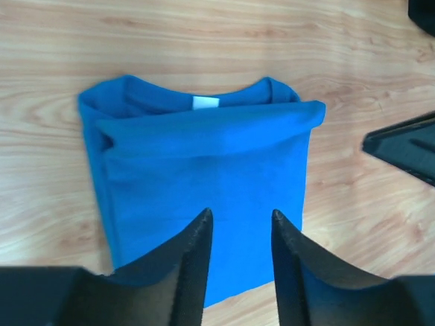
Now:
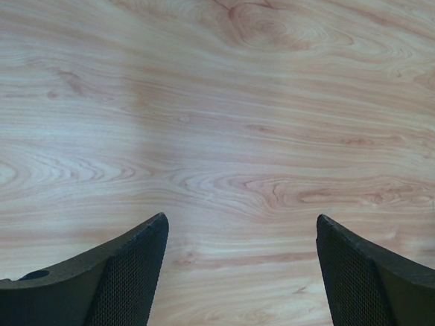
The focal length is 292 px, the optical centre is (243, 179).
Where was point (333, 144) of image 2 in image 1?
[237, 39]
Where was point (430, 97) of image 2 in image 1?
out of view
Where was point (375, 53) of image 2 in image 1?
out of view
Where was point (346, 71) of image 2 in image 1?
out of view
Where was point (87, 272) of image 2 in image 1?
on the gripper
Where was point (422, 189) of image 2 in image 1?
[363, 89]
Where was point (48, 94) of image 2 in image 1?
out of view
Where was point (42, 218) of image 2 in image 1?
out of view
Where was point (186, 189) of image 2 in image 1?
[40, 125]
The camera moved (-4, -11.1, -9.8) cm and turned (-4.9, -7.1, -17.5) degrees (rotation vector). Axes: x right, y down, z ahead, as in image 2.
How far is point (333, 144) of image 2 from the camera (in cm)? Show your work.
Same point in image 1: (237, 39)
Lens distortion: small
With the camera's turn undone = (237, 39) rotated by (4.9, 7.1, 17.5) degrees = (322, 16)
Parallax in y = 16 − 144 = -128 px
Pixels from centre = 16 − 179 = -163 px
Depth = (focal length × move down − pixels from centre × move ahead) / parallax = (292 × (-11.1) − (-163) × (-9.8)) / (-128) = (-3241.2 − 1597.4) / (-128) = -4838.6 / (-128) = 37.8 cm
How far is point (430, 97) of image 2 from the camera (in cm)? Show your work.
Same point in image 1: out of view, so can't triangulate
Estimated depth ≈ 40.3 cm
